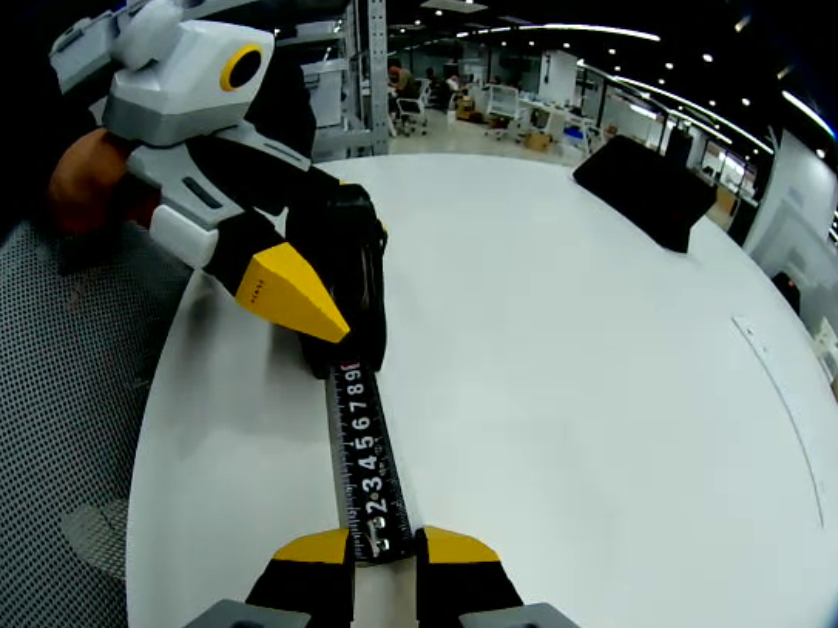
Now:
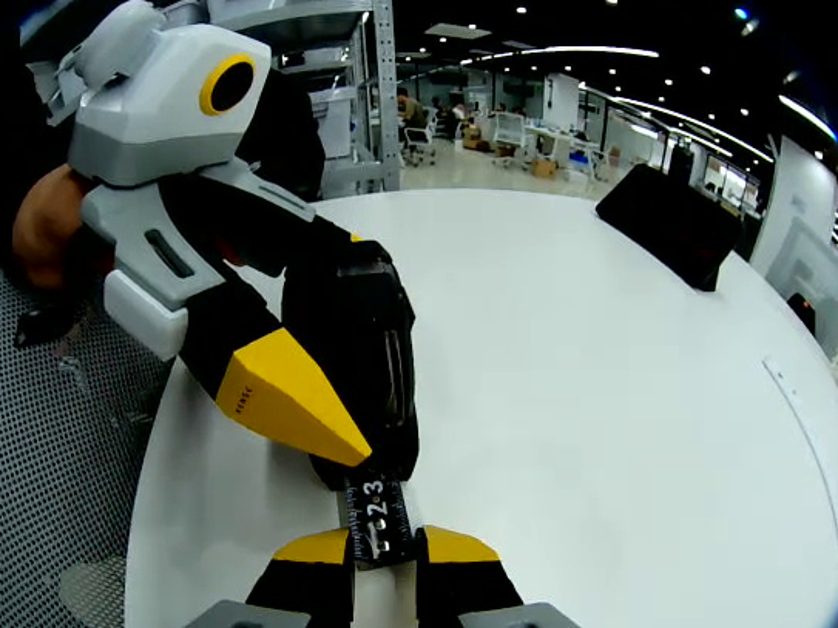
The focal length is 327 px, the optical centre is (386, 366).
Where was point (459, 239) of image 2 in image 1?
[439, 196]
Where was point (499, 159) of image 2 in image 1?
[492, 131]
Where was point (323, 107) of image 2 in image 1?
[314, 78]
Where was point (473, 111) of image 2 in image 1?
[467, 83]
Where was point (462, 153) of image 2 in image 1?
[454, 124]
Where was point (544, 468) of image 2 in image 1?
[503, 370]
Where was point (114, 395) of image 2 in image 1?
[128, 327]
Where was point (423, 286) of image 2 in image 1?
[404, 231]
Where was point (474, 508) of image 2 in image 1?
[441, 397]
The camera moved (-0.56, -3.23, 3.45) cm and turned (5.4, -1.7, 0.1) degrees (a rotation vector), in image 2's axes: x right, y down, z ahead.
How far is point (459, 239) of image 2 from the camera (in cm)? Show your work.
Same point in image 1: (439, 196)
Lens distortion: too large to triangulate
Depth by eye ≈ 32.4 cm
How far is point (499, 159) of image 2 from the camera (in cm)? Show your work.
Same point in image 1: (492, 131)
Lens distortion: too large to triangulate
Depth by eye ≈ 329.7 cm
